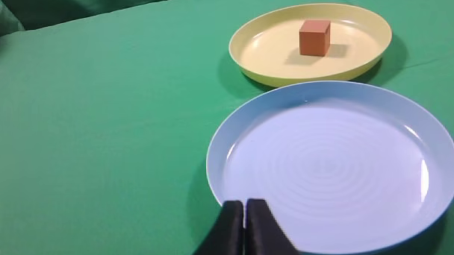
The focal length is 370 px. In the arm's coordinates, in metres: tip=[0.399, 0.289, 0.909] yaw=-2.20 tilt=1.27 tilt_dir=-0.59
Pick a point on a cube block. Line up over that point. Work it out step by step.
Cube block: pixel (314, 38)
Spot straight below the gripper: below the picture
Gap right in the picture ≈ 0.075 m
Gap up in the picture ≈ 0.352 m
Picture right, in the arm's axes = (cos(yaw), sin(yaw)) = (cos(-2.20), sin(-2.20)) = (-0.589, -0.808)
Picture up, in the arm's axes = (-sin(yaw), cos(yaw)) = (0.808, -0.589)
Move = gap right · picture right + gap up · picture up = 0.075 · (-0.589, -0.808) + 0.352 · (0.808, -0.589) = (0.240, -0.268) m
Target = tip + move = (0.399, 0.289) + (0.240, -0.268) = (0.639, 0.021) m
Length of the move = √(0.240² + (-0.268)²) = 0.360 m
Lined up before the move (within 0.02 m)? 0.360 ≥ 0.02, so no
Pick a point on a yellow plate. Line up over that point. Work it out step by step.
Yellow plate: pixel (262, 68)
Spot straight below the gripper: below the picture
Gap right in the picture ≈ 0.009 m
Gap up in the picture ≈ 0.337 m
Picture right, in the arm's axes = (cos(yaw), sin(yaw)) = (cos(-2.20), sin(-2.20)) = (-0.589, -0.808)
Picture up, in the arm's axes = (-sin(yaw), cos(yaw)) = (0.808, -0.589)
Move = gap right · picture right + gap up · picture up = 0.009 · (-0.589, -0.808) + 0.337 · (0.808, -0.589) = (0.267, -0.206) m
Target = tip + move = (0.399, 0.289) + (0.267, -0.206) = (0.666, 0.083) m
Length of the move = √(0.267² + (-0.206)²) = 0.337 m
Lined up before the move (within 0.02 m)? 0.337 ≥ 0.02, so no
